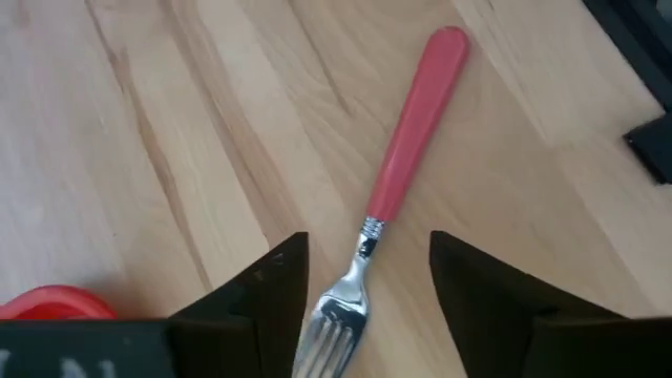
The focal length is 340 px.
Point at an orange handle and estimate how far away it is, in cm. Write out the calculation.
Pixel: (446, 50)
Opposite edges: (381, 219), (455, 27)
Size in the image = √((455 - 381)² + (219 - 27)²) = 206 px
Physical size ≈ 9.9 cm
Distance from the camera = focal length · physical size / size in the image = 340 · 9.9 / 206 = 16.3 cm
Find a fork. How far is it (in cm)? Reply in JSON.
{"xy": [332, 335], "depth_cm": 17.3}
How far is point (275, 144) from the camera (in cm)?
19.0
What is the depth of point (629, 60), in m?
0.15
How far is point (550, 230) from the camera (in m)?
0.15
